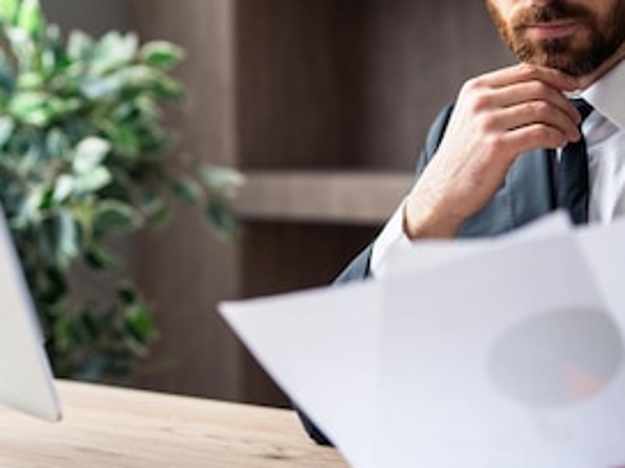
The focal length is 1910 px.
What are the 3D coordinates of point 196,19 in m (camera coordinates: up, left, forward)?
(0.45, 0.24, 3.95)

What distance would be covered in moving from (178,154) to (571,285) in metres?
3.10

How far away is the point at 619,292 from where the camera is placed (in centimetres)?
94

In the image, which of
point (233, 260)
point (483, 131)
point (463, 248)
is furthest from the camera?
point (233, 260)

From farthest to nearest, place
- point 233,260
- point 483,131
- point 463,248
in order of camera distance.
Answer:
point 233,260
point 483,131
point 463,248

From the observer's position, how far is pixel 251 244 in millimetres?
3947

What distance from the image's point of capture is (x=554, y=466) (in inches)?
40.9

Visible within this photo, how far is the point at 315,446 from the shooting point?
156 centimetres

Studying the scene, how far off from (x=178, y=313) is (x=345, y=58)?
2.20 feet

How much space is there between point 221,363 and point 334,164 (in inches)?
20.6

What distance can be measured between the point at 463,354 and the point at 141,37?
3163 millimetres

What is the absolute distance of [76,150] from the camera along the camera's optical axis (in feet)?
10.7

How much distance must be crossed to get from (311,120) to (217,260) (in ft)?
1.27

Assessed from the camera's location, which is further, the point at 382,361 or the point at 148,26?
the point at 148,26

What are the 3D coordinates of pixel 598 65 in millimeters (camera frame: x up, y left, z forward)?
(141, -239, 1587)

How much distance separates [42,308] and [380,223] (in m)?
0.77

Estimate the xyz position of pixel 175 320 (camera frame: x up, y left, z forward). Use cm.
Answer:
(-18, 29, 403)

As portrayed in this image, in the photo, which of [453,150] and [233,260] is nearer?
[453,150]

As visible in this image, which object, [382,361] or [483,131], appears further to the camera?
[483,131]

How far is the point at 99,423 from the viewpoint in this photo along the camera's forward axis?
5.57ft

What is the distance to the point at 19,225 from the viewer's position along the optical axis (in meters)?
3.27

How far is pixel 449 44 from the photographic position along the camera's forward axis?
13.1 feet

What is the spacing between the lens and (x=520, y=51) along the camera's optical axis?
62.6 inches
